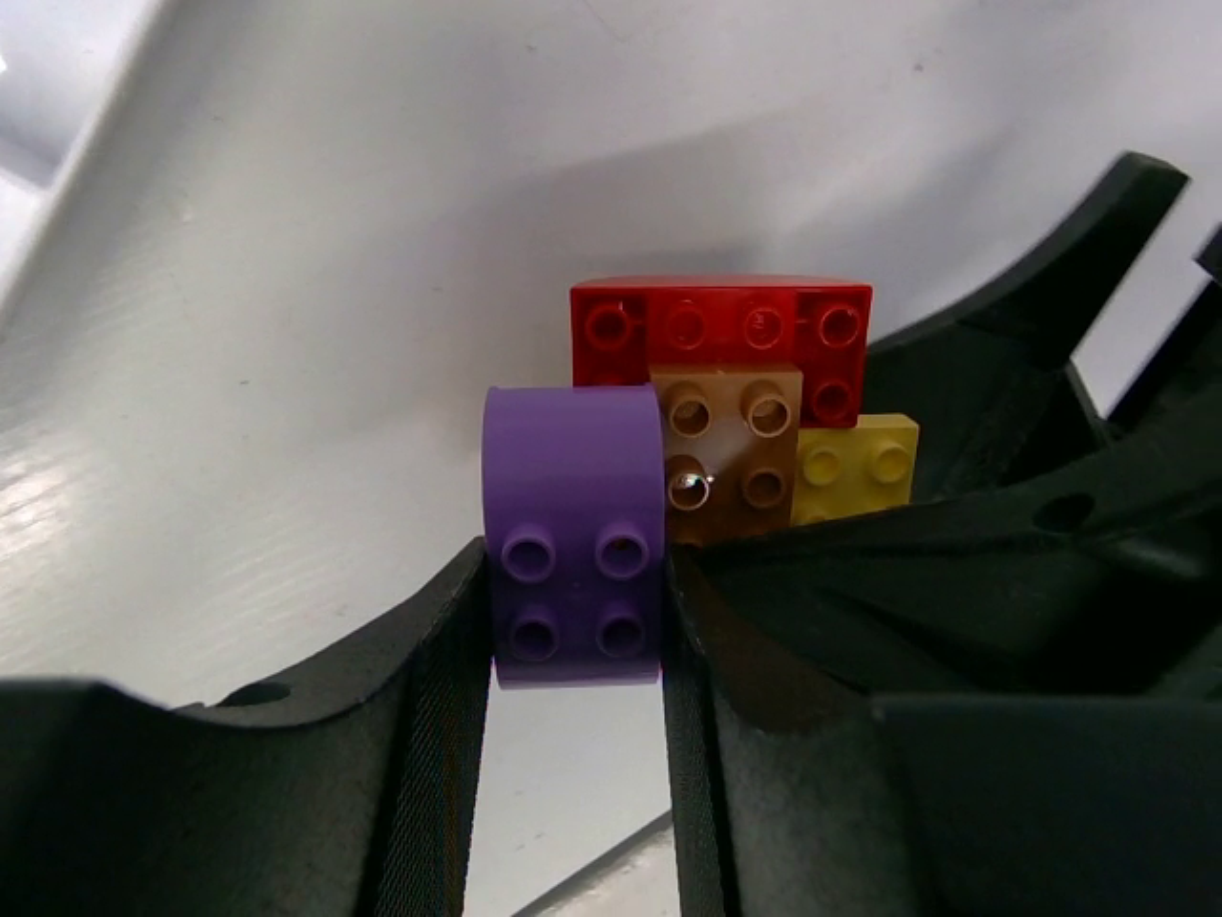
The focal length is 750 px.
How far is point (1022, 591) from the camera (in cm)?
12.3
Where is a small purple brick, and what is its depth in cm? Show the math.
Location: (575, 488)
Opposite edges: (572, 389), (576, 681)
Size in the image = sqrt((576 - 572)^2 + (681 - 389)^2) = 292 px
Real size ≈ 5.4 cm
Distance from the camera = focal length * real size / size in the image = 750 * 5.4 / 292 = 13.9 cm
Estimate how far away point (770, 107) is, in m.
0.209
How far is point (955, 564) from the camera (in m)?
0.126
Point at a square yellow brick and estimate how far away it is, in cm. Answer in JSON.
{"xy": [854, 472], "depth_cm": 16.3}
